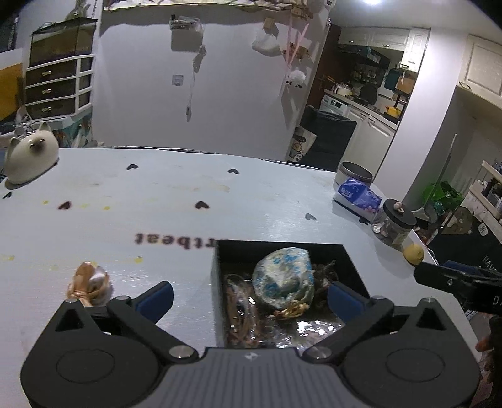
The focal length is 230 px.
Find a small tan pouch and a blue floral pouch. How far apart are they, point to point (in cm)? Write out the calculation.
Small tan pouch: at (89, 282), depth: about 24.1 cm
Blue floral pouch: at (284, 279), depth: about 26.8 cm
Difference across the image: about 24.3 cm
Depth difference = 26.8 - 24.1 = 2.7 cm
Distance = sqrt(difference across the image^2 + depth difference^2) = sqrt(24.3^2 + 2.7^2) = 24.4 cm
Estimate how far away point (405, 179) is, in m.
1.57
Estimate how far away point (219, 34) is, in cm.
81.8
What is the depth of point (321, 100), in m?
2.91
